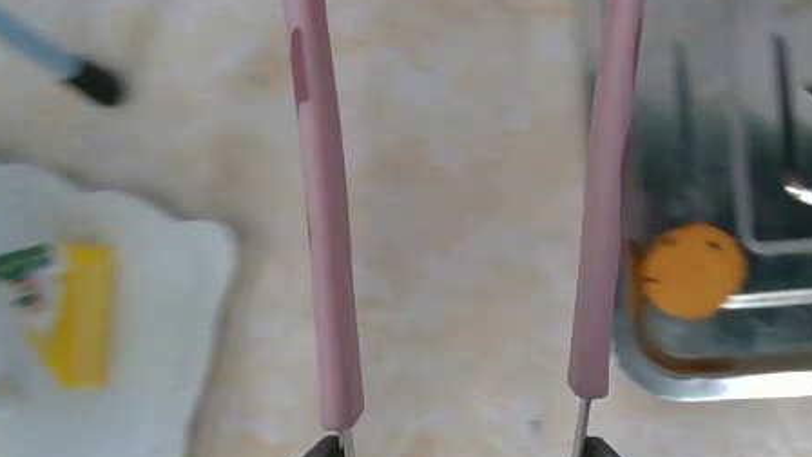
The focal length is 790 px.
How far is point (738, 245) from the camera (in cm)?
35.3
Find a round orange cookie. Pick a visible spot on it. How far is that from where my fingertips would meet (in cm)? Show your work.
Where the fingertips would meet: at (467, 451), depth ≈ 14.9 cm
Round orange cookie: at (693, 272), depth ≈ 35.0 cm
Ahead = object depth − fingertip depth = 35.0 − 14.9 = 20.1 cm
Right of the fingertips ≈ 9.5 cm
Down from the fingertips ≈ -5.2 cm
Straight-line distance = √(ahead² + right² + down²) = √(20.1² + 9.5² + (-5.2)²) = 22.8 cm
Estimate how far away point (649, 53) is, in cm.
36.1
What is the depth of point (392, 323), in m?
0.383
